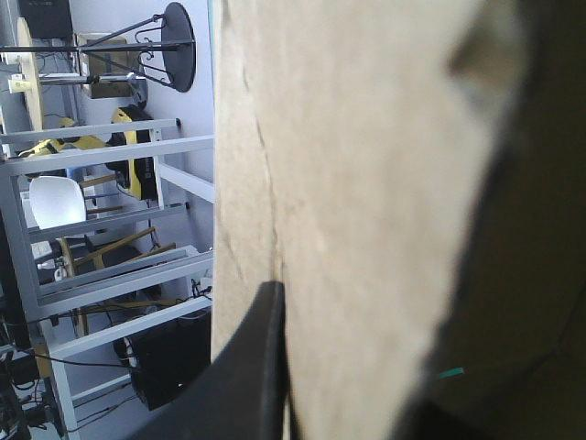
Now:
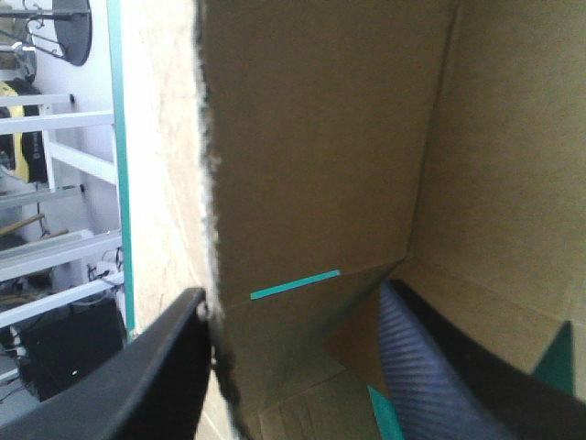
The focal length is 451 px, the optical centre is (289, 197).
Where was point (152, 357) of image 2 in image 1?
on the gripper
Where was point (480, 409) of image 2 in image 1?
on the gripper
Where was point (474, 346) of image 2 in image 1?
on the gripper
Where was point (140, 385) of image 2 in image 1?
on the gripper
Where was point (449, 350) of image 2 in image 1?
on the gripper
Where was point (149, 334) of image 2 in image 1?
on the gripper
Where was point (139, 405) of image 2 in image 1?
on the gripper
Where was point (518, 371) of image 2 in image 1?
on the gripper
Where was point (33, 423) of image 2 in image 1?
on the gripper
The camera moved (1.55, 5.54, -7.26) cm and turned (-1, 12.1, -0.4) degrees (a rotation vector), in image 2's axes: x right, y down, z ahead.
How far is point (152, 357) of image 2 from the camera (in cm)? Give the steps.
Same point in image 1: it moves with the camera, so can't triangulate
Estimated depth ≈ 8.2 cm
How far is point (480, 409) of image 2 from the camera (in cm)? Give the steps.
Same point in image 1: it moves with the camera, so can't triangulate
Estimated depth ≈ 6.4 cm
